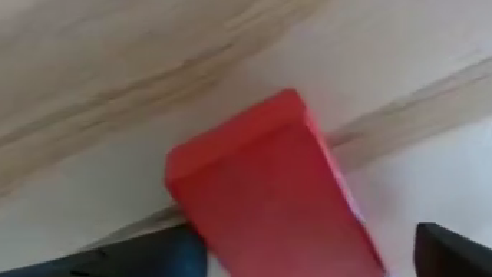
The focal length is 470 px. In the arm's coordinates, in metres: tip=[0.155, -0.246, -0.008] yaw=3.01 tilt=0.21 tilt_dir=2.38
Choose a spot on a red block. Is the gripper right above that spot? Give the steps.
Red block: at (286, 240)
Where the gripper would land: (311, 246)
Gap right in the picture: about -0.008 m
Gap up in the picture: about 0.009 m
Picture right, in the arm's axes = (cos(yaw), sin(yaw)) = (cos(3.01), sin(3.01)) = (-0.991, 0.131)
Picture up, in the arm's axes = (-sin(yaw), cos(yaw)) = (-0.131, -0.991)
Move = gap right * picture right + gap up * picture up = -0.008 * (-0.991, 0.131) + 0.009 * (-0.131, -0.991) = (0.007, -0.010) m
Goal = tip + move = (0.155, -0.246) + (0.007, -0.010) = (0.162, -0.256) m
Length of the move = sqrt(0.007^2 + (-0.010)^2) = 0.012 m
Lined up (within 0.02 m)? 0.012 < 0.02, so yes
